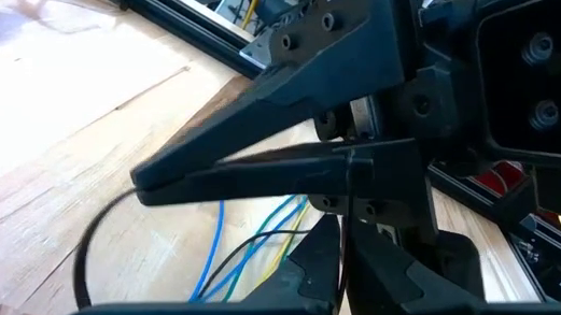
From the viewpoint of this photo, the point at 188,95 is 35.1 centimetres away.
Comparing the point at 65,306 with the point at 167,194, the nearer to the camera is the point at 167,194.
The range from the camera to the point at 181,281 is 19.3 centimetres.
